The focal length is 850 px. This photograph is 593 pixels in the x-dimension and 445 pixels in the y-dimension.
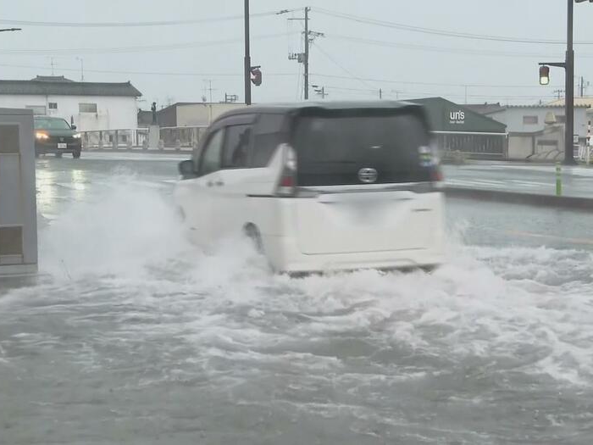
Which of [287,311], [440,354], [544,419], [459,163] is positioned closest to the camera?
[544,419]

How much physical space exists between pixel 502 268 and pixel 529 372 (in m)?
3.28

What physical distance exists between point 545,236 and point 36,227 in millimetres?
6502

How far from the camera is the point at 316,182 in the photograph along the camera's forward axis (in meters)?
6.82

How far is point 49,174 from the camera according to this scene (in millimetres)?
14476

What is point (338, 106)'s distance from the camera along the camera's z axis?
699 cm

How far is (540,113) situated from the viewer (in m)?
13.8

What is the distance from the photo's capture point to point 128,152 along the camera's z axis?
53.1 feet

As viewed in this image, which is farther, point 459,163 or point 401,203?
point 459,163

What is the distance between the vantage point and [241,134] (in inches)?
301

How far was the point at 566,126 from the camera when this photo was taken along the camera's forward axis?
660 inches

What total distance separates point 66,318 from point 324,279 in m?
2.03

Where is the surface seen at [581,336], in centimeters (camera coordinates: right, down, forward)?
(191, 76, 565)

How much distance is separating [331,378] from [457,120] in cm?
904

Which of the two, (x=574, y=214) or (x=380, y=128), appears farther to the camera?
(x=574, y=214)

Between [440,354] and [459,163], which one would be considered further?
[459,163]

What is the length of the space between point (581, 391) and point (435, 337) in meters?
1.22

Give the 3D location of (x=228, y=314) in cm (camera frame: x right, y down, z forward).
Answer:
(-50, 67, 625)

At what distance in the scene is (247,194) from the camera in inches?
289

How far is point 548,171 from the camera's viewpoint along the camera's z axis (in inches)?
873

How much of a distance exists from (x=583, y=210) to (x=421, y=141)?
848cm

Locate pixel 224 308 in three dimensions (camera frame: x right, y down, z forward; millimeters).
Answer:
(-546, 646, 6430)

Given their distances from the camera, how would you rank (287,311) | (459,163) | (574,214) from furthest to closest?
(459,163), (574,214), (287,311)
